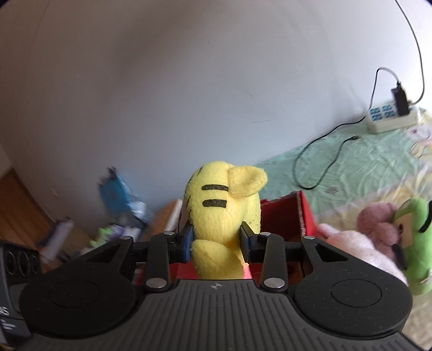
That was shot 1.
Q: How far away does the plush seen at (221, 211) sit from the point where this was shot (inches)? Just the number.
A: 4.8
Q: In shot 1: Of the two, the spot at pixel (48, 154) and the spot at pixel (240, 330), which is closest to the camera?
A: spot at pixel (240, 330)
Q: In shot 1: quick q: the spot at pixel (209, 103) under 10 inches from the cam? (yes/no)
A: No
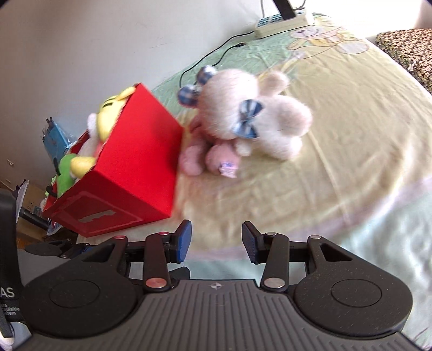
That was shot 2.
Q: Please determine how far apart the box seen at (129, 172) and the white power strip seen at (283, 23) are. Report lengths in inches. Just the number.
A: 19.1
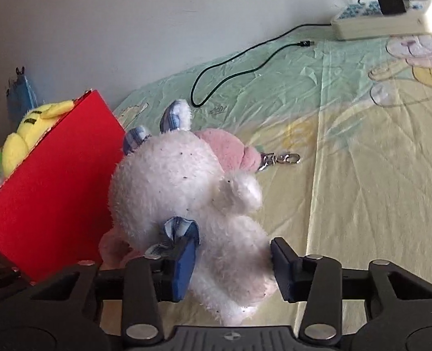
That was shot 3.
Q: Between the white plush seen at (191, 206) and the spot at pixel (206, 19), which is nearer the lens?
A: white plush seen at (191, 206)
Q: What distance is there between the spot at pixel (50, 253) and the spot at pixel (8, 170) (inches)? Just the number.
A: 3.3
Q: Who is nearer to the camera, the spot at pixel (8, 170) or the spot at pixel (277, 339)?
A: spot at pixel (277, 339)
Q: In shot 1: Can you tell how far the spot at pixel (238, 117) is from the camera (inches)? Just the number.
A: 23.4
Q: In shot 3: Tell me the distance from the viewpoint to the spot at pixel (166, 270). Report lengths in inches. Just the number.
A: 3.8
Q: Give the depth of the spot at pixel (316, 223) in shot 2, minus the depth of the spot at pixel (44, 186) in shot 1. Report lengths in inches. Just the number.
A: -44.4
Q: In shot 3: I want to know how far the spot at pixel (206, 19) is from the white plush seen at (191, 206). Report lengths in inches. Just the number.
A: 21.8
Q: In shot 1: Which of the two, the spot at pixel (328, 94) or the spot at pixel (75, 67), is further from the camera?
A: spot at pixel (75, 67)
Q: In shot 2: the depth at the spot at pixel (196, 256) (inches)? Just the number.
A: 8.4
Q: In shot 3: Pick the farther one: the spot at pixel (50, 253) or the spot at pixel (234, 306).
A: spot at pixel (50, 253)
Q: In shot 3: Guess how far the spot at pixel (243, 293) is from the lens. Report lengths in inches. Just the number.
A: 5.1
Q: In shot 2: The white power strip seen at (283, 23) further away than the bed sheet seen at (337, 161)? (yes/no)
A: Yes
